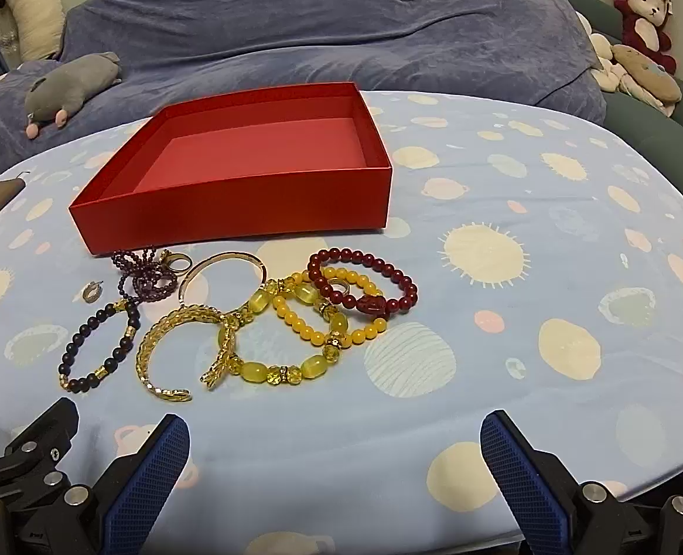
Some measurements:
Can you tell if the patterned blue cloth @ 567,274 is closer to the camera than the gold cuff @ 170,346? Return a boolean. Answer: false
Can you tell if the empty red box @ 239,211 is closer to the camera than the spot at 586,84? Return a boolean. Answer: true
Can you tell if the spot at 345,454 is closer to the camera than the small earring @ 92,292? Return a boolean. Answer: true
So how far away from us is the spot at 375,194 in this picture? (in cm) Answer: 24 cm from the camera.
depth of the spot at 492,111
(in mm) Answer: Depth: 484 mm.
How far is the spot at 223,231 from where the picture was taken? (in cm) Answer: The camera is 25 cm from the spot at 223,231.
